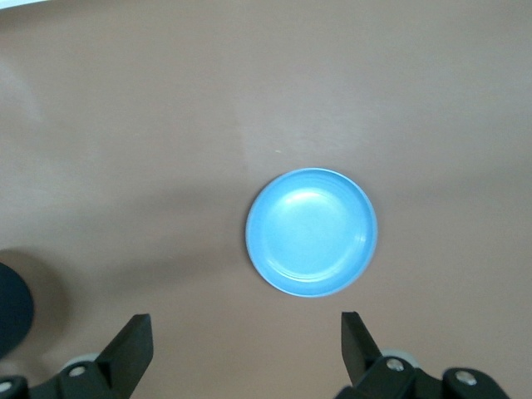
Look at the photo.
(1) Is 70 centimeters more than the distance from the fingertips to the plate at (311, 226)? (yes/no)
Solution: yes
